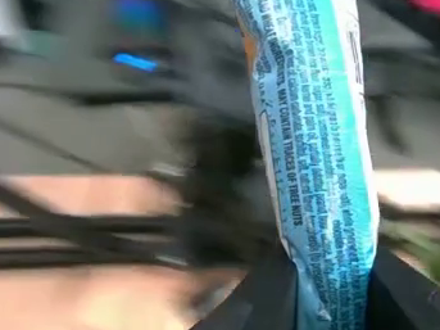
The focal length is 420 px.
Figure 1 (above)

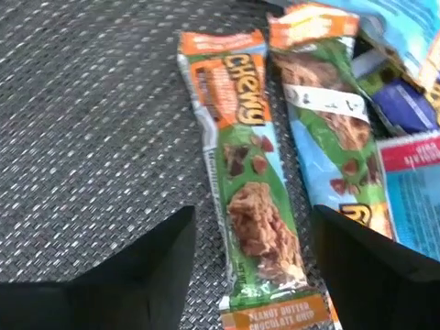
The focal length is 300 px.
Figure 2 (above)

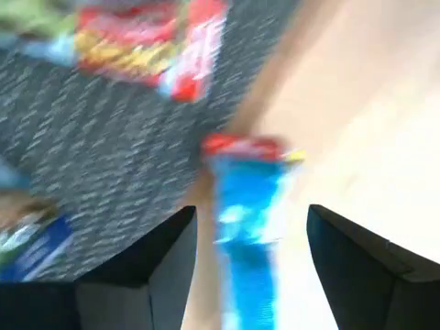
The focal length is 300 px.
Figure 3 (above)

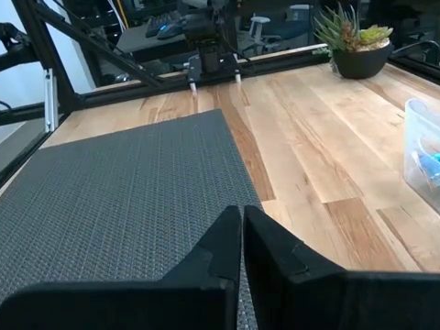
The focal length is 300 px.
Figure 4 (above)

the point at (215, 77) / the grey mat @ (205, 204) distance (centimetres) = 43.1
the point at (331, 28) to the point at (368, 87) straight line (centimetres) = 13.6
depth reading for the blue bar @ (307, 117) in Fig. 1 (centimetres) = 8.5
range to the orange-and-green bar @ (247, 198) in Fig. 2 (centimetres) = 12.2
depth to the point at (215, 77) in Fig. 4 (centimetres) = 69.2
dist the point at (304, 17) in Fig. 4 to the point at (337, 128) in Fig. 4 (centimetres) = 330.0
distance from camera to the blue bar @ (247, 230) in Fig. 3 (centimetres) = 13.2
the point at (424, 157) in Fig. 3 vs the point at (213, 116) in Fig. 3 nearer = point at (213, 116) in Fig. 3
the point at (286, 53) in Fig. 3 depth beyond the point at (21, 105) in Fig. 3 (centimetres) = 2.0
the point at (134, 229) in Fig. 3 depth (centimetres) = 14.2
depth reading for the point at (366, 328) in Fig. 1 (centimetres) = 7.7
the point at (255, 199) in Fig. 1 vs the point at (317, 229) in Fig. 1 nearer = point at (317, 229) in Fig. 1
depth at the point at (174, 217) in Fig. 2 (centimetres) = 9.3
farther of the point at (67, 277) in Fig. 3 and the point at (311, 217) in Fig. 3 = point at (67, 277) in Fig. 3
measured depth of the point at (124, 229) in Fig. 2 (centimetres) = 13.7
